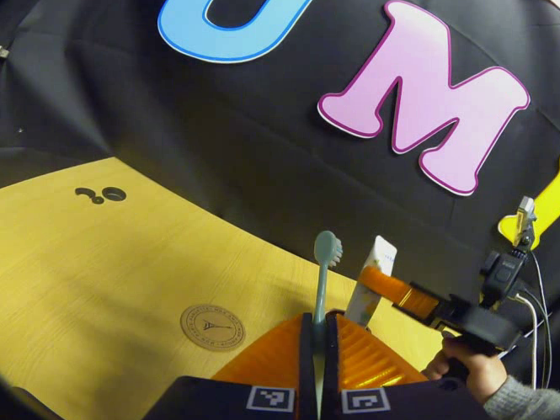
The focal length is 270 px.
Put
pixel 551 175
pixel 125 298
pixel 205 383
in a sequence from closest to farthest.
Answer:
pixel 205 383
pixel 125 298
pixel 551 175

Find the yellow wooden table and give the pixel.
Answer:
[61,268]

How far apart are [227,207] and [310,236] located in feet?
0.639

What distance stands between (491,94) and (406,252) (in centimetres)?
41.0

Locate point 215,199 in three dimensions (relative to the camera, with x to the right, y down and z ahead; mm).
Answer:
(-146, -24, 592)

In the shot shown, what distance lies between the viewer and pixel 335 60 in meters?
0.369

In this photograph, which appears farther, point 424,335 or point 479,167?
point 424,335

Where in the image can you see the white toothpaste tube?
(383, 255)

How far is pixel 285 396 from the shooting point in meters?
0.065

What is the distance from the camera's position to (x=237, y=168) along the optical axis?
0.518 metres

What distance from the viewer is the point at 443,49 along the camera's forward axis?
31.9 centimetres

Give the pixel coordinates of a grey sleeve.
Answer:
(530, 404)

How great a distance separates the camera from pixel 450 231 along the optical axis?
480 mm

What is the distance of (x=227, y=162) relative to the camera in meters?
0.516

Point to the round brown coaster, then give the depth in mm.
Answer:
(213, 327), 343 mm

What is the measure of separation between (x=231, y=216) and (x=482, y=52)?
65.8 centimetres

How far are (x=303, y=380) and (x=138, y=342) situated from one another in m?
0.284

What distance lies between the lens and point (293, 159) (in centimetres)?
47.6

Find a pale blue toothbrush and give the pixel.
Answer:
(324, 268)

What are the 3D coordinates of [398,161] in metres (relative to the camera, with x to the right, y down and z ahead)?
(0.208, -0.098, 0.435)

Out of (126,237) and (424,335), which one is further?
(424,335)

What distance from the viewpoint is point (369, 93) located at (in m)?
0.387
